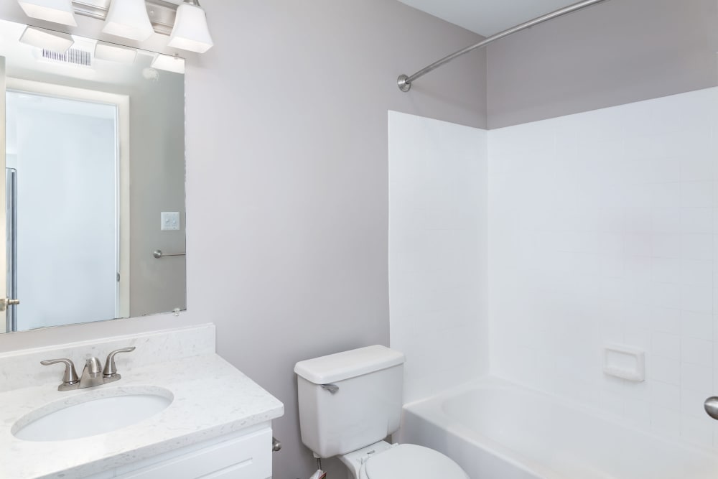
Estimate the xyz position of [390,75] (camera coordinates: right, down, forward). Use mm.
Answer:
(158, -828, 2201)

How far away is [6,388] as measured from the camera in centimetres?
128

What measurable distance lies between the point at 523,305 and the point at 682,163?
1050 mm

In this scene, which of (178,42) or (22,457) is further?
(178,42)

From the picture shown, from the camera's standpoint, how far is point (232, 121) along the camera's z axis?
1.70 metres

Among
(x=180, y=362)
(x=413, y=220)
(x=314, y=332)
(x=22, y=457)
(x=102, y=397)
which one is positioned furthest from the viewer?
(x=413, y=220)

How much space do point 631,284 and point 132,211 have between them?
84.7 inches

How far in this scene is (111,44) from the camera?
4.78 feet

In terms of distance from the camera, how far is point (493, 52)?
265 cm

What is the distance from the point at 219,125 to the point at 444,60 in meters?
1.08

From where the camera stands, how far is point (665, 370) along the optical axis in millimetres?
1922

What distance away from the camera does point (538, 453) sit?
2221 mm

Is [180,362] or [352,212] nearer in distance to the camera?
[180,362]

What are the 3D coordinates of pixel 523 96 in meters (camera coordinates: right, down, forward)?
(0.94, -0.82, 2.49)

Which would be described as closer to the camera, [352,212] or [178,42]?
[178,42]

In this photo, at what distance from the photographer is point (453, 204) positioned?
2479 millimetres

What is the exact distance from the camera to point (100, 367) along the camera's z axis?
4.49ft

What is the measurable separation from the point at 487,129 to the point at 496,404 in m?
1.63

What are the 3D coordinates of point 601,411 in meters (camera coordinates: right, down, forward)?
(1.20, 0.85, 2.15)

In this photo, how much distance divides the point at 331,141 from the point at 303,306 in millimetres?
757

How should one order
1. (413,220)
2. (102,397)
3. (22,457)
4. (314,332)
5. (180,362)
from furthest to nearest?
1. (413,220)
2. (314,332)
3. (180,362)
4. (102,397)
5. (22,457)

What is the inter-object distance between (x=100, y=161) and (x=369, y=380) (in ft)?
4.26

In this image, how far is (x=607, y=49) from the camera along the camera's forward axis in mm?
2119
